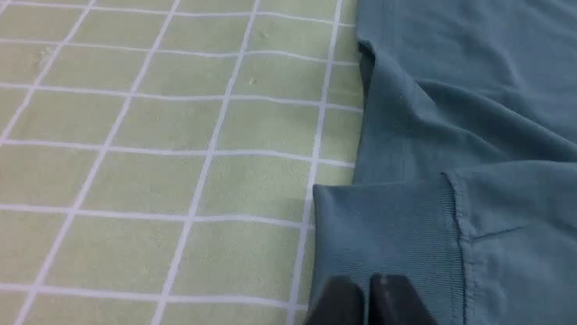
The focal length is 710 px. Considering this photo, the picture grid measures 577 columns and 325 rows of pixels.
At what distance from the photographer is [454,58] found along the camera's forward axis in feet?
1.12

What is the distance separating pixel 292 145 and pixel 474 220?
0.09m

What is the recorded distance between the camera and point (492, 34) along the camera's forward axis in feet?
1.16

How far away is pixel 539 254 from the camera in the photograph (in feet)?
0.88

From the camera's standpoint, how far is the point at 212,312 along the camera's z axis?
0.885ft

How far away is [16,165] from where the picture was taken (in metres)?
0.33

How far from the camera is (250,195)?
0.31 meters

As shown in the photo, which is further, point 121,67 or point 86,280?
point 121,67

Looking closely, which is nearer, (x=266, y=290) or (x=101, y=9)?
(x=266, y=290)

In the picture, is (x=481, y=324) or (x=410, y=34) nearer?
(x=481, y=324)

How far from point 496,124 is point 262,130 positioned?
0.11 metres

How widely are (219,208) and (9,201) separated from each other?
8.8 cm

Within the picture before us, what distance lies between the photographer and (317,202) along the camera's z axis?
29.5 centimetres

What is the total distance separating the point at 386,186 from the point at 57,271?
13.4 cm

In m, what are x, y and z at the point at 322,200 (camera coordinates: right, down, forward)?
(0.014, 0.016, 0.293)

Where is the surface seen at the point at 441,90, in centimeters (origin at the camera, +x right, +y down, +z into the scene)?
(7.2, -3.4, 32.6)

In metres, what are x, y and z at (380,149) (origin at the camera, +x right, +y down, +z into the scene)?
(0.041, -0.006, 0.310)

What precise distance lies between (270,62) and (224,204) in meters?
0.10

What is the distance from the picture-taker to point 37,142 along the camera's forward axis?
0.34 m

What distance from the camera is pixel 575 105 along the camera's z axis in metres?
0.32

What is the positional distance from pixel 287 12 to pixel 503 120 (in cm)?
14.7
